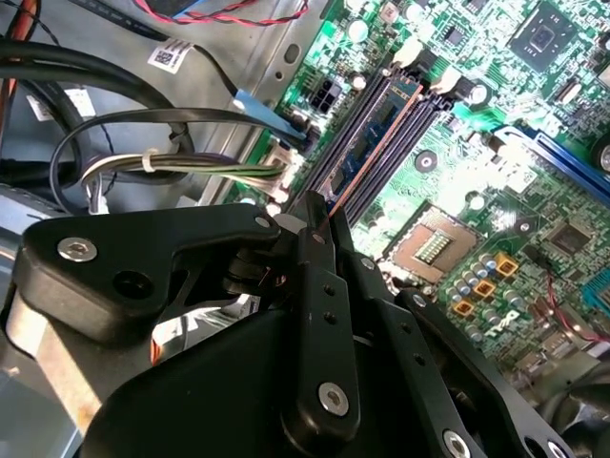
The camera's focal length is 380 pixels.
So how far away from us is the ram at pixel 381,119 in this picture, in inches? Around 7 inches.
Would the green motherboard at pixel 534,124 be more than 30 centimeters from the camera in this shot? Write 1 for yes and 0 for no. 0
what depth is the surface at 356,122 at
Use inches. Around 7 inches.
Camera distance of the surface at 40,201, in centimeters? Around 16 centimeters.
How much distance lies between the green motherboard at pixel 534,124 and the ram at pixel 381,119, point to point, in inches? Around 3 inches.
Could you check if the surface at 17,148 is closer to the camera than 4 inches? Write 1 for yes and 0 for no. 0
